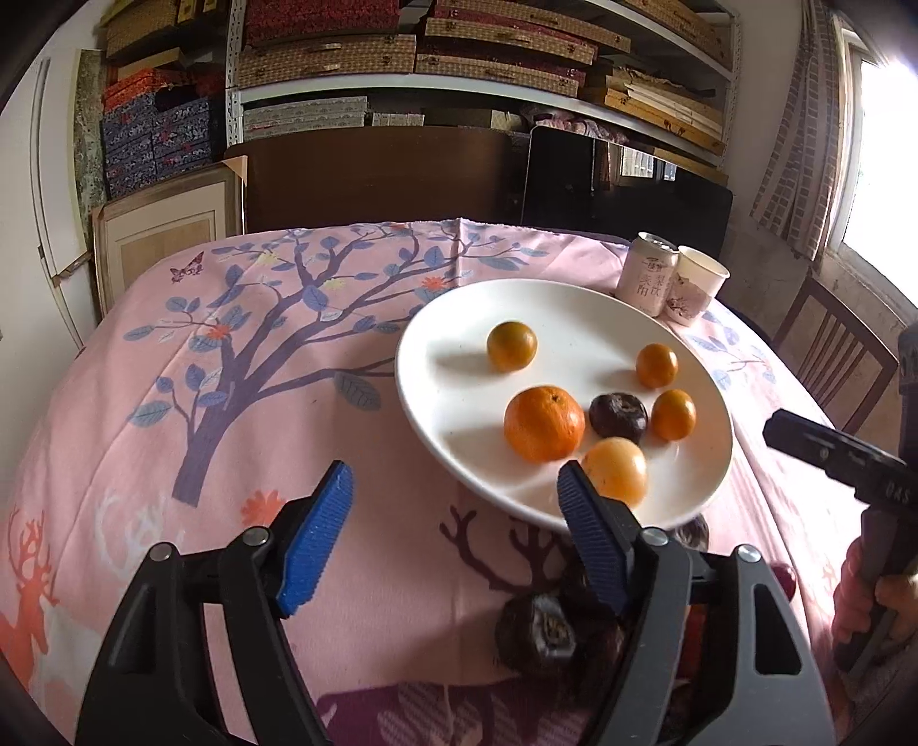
If you crop this photo a little at a time from the top edge, which of the dark brown fruit at pixel (533, 636) or the round orange at pixel (543, 420) gets cut off first?
the round orange
If a photographer sorted just the round orange at pixel (543, 420) and the dark brown fruit at pixel (533, 636) into near and far layers, would the round orange at pixel (543, 420) go in the foreground or the background?
the background
Which half of the photo would a careless crop have to discard to lose the part of the pink patterned cloth at pixel (240, 369), left or right?
left
